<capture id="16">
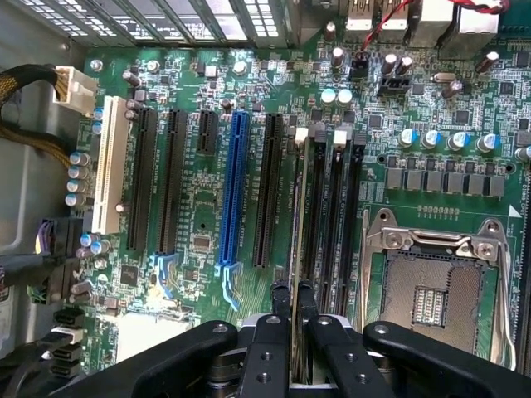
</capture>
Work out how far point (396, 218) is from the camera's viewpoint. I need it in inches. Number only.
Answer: 7.2
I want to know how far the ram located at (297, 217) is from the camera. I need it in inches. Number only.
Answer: 7.5
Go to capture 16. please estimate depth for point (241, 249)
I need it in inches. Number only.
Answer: 7.8
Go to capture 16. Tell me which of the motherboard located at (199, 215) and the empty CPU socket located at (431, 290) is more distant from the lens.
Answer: motherboard
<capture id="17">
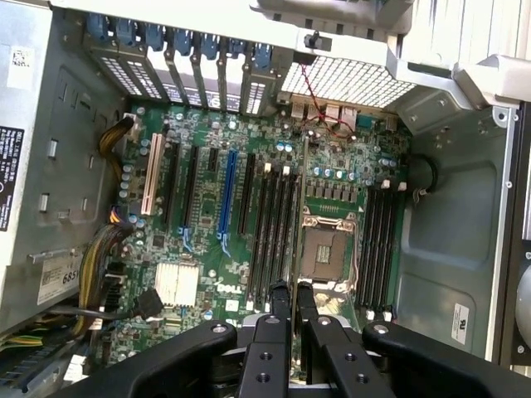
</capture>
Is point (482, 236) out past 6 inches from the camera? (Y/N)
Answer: Y
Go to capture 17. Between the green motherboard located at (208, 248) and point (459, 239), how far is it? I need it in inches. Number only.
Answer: 9.7
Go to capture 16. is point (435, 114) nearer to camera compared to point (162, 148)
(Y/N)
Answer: Y
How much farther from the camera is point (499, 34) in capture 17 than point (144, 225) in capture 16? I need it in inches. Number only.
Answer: 8.6
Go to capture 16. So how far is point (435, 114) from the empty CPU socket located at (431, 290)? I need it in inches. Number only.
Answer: 3.9
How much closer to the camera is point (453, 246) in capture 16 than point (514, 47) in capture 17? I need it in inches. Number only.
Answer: 9.9
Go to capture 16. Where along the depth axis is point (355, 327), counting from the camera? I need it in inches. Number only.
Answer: 7.2
